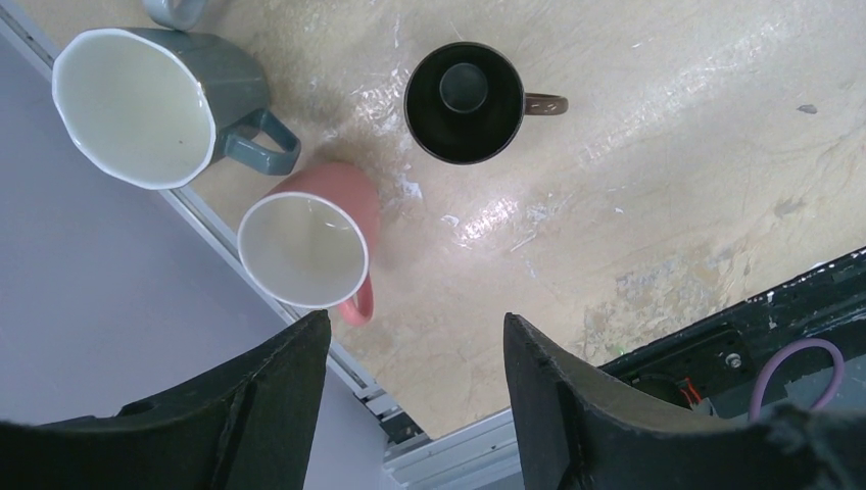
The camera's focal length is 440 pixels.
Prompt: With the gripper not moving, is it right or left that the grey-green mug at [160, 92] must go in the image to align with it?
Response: Right.

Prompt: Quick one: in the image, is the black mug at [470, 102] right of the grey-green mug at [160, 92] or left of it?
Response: Right.

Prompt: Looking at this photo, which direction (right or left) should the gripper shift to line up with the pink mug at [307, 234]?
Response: Left.

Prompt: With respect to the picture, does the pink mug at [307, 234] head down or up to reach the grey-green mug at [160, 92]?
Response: Up.

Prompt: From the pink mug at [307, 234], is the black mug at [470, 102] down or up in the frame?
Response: Up.

